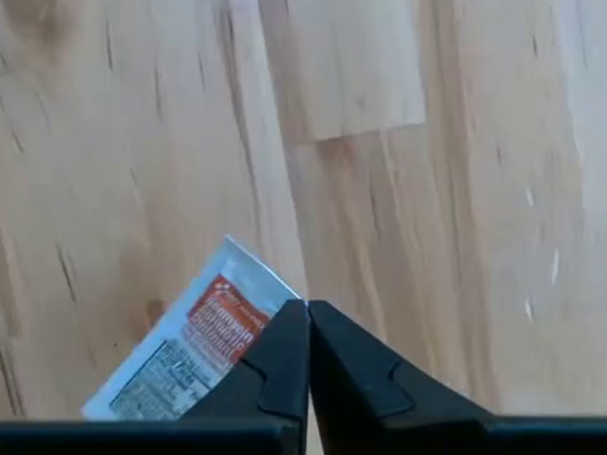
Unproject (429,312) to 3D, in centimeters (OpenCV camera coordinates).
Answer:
(3.9, 2.6, 14.8)

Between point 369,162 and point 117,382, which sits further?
point 369,162

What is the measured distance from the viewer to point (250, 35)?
141 millimetres

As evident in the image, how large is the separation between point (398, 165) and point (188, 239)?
0.221 feet

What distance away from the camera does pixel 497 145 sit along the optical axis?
0.149 meters

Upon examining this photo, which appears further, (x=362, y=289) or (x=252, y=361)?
(x=362, y=289)

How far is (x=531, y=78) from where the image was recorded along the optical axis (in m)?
0.149

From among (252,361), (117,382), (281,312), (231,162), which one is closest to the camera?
(252,361)

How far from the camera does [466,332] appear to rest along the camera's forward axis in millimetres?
149

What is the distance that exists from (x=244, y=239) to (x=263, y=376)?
0.077 meters

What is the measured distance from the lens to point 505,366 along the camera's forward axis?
0.494 feet

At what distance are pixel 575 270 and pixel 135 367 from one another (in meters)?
0.135

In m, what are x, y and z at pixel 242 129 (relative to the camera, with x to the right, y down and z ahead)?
(-0.019, -0.029, 0.141)

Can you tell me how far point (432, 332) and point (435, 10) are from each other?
98mm

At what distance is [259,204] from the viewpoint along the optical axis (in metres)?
0.142

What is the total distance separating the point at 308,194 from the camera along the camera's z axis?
0.144 m

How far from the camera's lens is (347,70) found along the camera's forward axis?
5.67 inches

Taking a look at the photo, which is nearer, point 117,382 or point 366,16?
point 117,382

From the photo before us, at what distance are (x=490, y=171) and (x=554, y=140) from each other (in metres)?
0.022

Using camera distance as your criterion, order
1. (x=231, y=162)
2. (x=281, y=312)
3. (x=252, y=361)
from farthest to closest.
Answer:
(x=231, y=162), (x=281, y=312), (x=252, y=361)

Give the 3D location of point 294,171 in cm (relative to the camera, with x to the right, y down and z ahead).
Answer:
(-0.3, -1.7, 14.3)

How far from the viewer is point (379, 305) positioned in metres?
0.147

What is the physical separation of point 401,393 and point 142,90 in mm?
115
